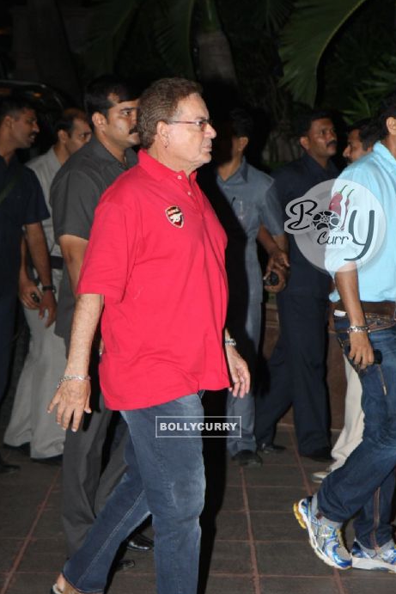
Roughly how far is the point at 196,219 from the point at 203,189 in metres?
2.80

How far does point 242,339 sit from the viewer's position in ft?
21.7

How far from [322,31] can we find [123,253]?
198 inches

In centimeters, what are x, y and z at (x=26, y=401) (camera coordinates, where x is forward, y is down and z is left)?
(664, 66, 108)

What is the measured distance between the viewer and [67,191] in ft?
15.2

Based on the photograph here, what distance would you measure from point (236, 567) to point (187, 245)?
5.88 ft

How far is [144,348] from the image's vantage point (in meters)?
3.69

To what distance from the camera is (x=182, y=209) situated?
3.73m

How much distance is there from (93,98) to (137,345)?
1.52 metres

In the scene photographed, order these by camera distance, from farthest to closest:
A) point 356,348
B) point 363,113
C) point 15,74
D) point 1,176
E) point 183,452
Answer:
point 15,74, point 363,113, point 1,176, point 356,348, point 183,452

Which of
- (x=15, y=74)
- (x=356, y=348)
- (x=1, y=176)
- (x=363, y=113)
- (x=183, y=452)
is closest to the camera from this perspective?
(x=183, y=452)

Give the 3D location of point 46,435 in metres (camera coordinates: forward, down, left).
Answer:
(6.34, 0.83, 0.91)

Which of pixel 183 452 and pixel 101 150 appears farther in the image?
pixel 101 150

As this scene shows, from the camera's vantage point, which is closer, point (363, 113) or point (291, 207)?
point (291, 207)

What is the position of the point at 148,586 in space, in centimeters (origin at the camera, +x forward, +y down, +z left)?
(454, 125, 21)

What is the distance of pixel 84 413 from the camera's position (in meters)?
4.59

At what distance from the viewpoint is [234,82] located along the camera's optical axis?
10667 millimetres

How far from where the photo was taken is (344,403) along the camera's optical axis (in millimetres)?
6764

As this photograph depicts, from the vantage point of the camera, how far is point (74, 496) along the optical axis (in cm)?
457

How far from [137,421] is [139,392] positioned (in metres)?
0.12

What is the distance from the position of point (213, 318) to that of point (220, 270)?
0.61 feet

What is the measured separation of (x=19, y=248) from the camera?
6232 mm

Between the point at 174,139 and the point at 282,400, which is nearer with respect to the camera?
the point at 174,139
